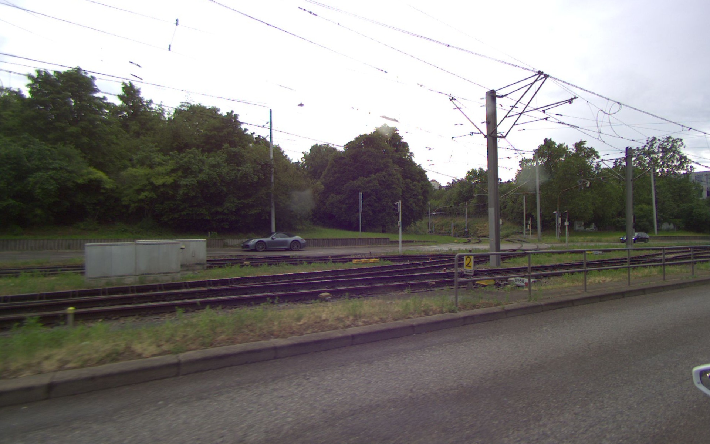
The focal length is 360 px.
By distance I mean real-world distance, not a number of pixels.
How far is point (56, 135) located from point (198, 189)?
13235 millimetres

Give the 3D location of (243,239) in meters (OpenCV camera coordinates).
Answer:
(-8.99, 1.14, 28.68)

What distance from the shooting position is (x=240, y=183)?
30.7 metres

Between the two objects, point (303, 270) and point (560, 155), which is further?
point (560, 155)

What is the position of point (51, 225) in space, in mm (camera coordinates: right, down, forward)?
(-19631, 42, 23308)

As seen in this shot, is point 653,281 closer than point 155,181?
Yes

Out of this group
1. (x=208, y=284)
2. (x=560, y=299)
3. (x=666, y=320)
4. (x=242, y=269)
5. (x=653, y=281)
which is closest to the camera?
(x=666, y=320)

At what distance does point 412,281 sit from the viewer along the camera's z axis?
31.9 feet

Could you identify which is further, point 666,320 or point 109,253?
point 109,253

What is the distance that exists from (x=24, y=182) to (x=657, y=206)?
89.8 m

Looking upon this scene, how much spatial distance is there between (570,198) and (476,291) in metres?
62.7

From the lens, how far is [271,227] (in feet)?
99.7

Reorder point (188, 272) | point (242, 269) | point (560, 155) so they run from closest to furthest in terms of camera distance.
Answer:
point (188, 272), point (242, 269), point (560, 155)

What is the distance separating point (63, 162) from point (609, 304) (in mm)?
28528

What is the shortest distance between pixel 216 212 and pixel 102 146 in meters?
12.7

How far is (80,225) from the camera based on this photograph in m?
24.1

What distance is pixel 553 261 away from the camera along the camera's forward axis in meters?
15.5

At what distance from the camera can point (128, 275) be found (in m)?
9.97

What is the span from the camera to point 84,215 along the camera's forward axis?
24946mm

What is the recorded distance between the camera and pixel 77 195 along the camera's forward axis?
925 inches

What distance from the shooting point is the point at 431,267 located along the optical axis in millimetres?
14500

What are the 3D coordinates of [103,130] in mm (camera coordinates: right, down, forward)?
(-22472, -7964, 32148)

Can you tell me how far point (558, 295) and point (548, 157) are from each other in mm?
64965
